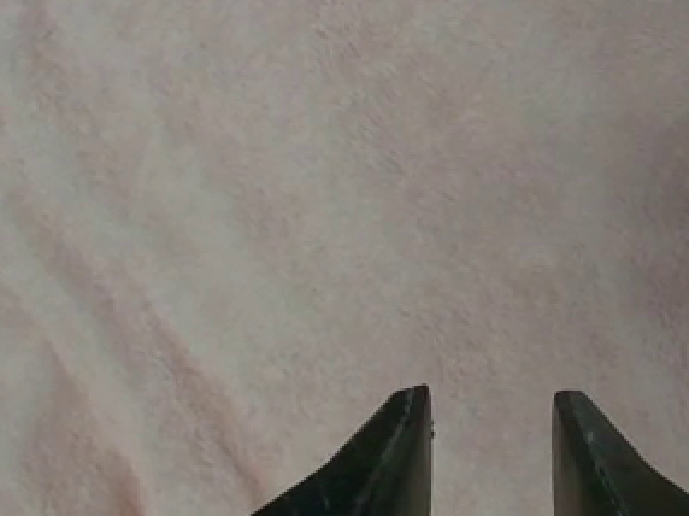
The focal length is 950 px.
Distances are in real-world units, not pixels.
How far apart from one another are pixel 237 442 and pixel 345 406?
4.3cm

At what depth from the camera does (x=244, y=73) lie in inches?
8.99

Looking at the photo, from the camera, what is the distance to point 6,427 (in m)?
0.331

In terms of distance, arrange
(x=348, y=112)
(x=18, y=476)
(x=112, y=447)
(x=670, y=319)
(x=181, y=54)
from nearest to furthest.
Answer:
1. (x=670, y=319)
2. (x=348, y=112)
3. (x=181, y=54)
4. (x=112, y=447)
5. (x=18, y=476)

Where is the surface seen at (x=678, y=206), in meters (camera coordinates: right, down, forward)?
(0.066, -0.010, 0.182)

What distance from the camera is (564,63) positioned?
18.5 centimetres

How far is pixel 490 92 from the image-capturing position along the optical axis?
196 mm

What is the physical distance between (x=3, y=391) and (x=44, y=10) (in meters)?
0.131

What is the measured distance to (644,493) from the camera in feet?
0.306

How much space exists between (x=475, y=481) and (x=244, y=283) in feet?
0.256

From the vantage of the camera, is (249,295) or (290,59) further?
(249,295)

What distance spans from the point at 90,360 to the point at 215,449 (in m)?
0.048

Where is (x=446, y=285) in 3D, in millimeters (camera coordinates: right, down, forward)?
(24, 6, 218)

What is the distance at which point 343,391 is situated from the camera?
24.7cm

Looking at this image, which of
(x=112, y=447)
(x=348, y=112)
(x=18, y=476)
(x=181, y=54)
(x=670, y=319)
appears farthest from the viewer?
(x=18, y=476)

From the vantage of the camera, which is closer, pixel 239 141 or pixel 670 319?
pixel 670 319

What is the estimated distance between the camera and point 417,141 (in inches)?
8.24

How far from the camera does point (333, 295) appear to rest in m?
0.238

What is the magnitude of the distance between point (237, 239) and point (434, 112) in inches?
2.70

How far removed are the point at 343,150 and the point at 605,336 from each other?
7.3cm

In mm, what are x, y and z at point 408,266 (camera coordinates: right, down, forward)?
(15, 2, 222)

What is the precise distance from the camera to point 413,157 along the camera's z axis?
0.211m

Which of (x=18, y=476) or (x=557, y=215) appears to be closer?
(x=557, y=215)
